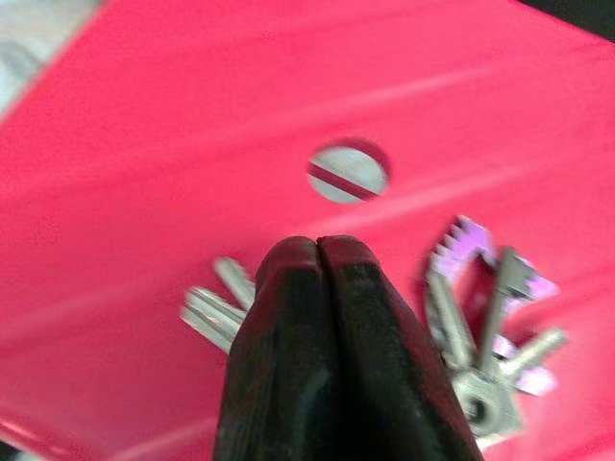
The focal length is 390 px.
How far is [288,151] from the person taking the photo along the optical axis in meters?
0.143

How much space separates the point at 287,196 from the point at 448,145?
6.6 centimetres

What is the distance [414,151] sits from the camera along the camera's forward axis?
14.7cm

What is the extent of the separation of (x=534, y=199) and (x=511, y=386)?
68 mm

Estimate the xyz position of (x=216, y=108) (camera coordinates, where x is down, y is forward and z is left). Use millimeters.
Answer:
(-44, 143, 33)

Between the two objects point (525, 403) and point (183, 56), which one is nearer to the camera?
point (525, 403)

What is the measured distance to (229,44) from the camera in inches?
5.66

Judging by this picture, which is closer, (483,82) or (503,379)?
(503,379)

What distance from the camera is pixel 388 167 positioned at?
5.62 inches

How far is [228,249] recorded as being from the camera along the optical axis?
0.122 m

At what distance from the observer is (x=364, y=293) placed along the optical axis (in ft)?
0.214

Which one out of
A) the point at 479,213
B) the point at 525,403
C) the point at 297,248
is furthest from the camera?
the point at 479,213

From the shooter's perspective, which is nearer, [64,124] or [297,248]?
[297,248]

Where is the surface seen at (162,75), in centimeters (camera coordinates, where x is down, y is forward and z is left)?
(-5.5, 13.9, 5.1)

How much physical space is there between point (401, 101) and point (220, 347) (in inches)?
4.24

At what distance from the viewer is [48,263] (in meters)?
0.121

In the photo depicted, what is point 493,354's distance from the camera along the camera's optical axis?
0.413 ft

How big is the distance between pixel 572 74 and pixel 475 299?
0.100 metres

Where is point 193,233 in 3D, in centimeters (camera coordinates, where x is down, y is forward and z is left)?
(0.2, 12.3, 3.6)

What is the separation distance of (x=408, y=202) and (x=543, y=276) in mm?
50

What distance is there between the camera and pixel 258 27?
14.8 centimetres

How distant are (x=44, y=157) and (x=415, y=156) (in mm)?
130

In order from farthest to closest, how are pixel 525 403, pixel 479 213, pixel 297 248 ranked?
pixel 479 213 > pixel 525 403 > pixel 297 248
